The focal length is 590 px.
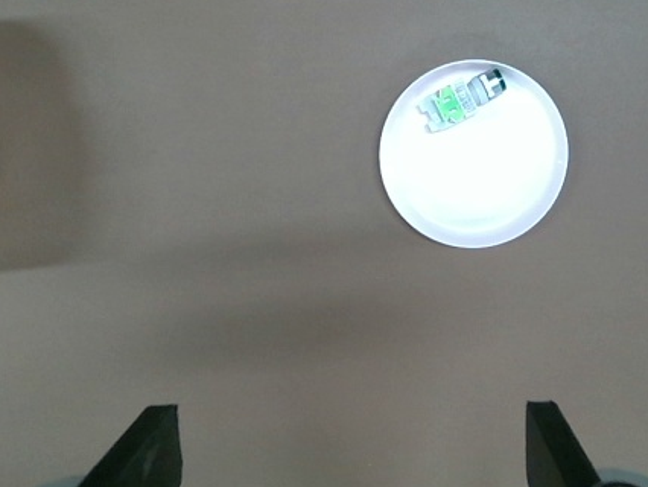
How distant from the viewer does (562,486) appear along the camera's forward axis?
0.115 metres

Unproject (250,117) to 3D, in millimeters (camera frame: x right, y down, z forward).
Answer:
(-74, -128, 603)

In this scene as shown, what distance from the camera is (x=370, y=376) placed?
638mm

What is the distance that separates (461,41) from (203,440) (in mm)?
507

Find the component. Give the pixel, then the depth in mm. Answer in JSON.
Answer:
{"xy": [452, 105], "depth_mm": 541}

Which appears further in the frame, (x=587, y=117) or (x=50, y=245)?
(x=50, y=245)

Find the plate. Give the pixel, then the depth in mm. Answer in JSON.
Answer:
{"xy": [487, 175], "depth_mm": 575}

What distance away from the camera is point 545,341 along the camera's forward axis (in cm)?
60.1

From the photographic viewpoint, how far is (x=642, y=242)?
566mm

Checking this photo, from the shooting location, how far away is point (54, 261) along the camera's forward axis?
666 millimetres

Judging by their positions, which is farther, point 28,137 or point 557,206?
point 28,137

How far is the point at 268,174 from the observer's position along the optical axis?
61.2 cm

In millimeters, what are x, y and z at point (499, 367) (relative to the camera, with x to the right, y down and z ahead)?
(186, 131, 614)

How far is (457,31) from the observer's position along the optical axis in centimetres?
55.4

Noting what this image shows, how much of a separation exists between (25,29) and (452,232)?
48.2 cm

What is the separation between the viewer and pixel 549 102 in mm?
538

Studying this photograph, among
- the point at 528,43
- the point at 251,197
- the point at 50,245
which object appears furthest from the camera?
the point at 50,245

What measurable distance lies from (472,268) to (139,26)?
1.373ft

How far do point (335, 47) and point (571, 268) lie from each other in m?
0.328
